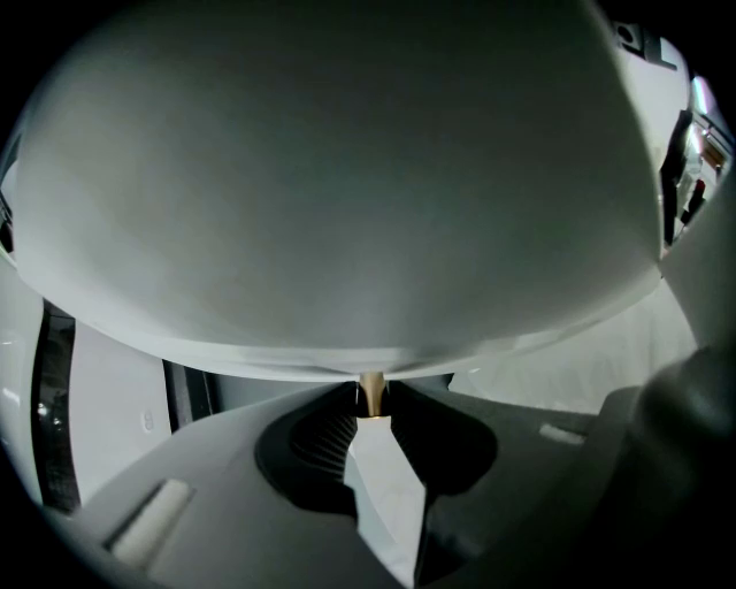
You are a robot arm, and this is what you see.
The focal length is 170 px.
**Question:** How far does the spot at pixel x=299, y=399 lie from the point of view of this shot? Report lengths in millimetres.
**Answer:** 63 mm.

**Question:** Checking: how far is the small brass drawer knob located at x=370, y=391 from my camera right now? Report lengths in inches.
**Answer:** 3.7 in.

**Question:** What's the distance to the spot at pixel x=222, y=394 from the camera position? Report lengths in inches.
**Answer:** 20.5 in.

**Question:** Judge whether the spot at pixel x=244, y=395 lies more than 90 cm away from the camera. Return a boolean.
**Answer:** False

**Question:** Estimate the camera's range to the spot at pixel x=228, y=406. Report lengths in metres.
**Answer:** 0.504 m.

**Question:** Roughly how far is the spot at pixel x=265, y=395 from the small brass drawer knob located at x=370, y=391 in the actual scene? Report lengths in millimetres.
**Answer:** 694 mm.

